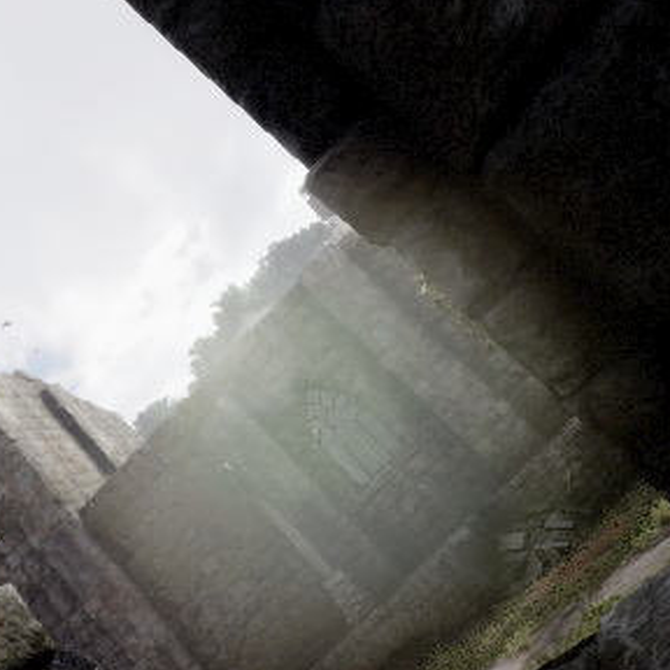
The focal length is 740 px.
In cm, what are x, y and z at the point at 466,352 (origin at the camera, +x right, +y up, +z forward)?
(315, -45, 1895)

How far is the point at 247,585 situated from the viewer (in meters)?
18.7

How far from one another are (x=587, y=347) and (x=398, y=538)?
1721 centimetres

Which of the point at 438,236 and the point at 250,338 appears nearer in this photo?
the point at 438,236

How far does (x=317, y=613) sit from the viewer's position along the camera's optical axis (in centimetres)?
1841

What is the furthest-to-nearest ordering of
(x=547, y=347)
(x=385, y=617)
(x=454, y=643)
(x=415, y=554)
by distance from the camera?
(x=415, y=554)
(x=385, y=617)
(x=454, y=643)
(x=547, y=347)

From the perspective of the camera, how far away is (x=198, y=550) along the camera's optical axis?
18.8 meters

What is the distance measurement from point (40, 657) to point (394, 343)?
15481 mm

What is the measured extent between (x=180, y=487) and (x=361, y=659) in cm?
621

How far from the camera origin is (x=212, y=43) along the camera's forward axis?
7.61ft

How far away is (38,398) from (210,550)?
31.3ft

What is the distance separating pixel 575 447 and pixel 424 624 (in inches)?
195

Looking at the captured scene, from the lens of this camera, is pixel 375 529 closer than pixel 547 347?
No

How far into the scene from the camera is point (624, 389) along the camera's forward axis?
6.85 feet

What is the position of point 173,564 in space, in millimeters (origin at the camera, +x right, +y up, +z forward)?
(-4216, -5988, 18827)

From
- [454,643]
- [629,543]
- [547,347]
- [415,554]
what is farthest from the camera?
[415,554]

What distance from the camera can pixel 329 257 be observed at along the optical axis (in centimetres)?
1921

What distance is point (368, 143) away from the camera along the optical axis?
2.20 m

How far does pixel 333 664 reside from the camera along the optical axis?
16374 millimetres

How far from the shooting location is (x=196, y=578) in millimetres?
18812

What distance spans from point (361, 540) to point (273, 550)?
2.30m

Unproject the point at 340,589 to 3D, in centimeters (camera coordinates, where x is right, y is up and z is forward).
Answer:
(10, -579, 1688)

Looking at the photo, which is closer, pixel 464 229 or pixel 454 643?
pixel 464 229
